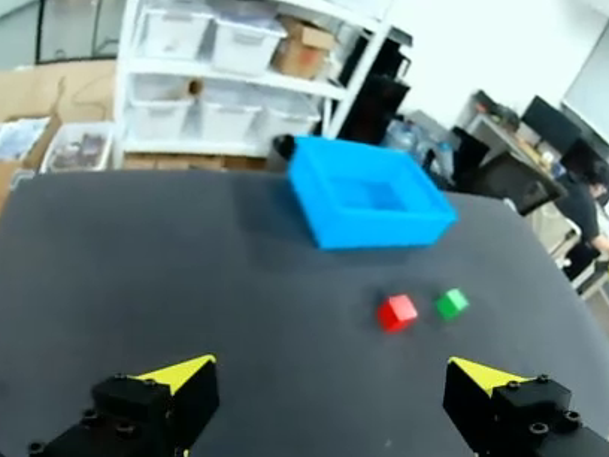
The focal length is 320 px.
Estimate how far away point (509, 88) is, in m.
2.334
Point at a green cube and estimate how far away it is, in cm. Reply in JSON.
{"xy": [453, 305], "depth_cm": 39.9}
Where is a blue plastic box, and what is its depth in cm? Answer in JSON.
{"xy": [366, 194], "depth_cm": 53.9}
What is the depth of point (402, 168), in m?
0.563
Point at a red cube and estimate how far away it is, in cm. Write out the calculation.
Location: (396, 314)
Endpoints: (379, 321), (413, 304)
Apparent size = sqrt((413 - 379)**2 + (321 - 304)**2) = 38 px
Physical size ~ 4.4 cm
Distance = focal length * physical size / apparent size = 320 * 4.4 / 38 = 37.1 cm
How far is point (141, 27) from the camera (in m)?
0.975
